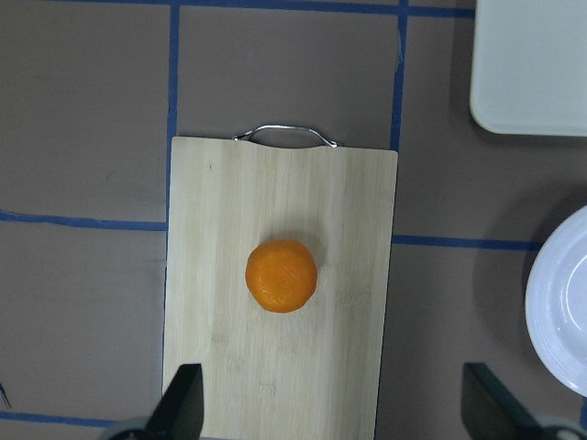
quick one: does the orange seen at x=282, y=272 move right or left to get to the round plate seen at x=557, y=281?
right
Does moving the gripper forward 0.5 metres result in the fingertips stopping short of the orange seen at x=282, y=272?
No.
